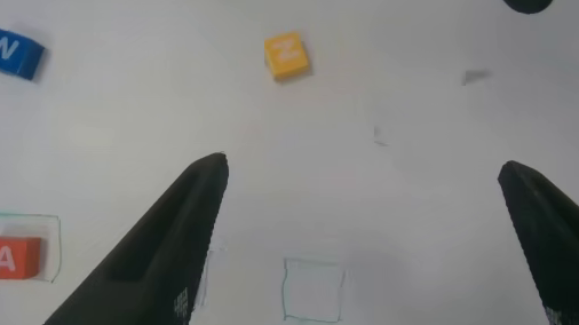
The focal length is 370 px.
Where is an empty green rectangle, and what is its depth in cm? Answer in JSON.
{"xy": [314, 290], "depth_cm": 30.7}
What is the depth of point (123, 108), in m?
0.297
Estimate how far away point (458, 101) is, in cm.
32.9
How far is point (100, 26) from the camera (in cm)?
29.8
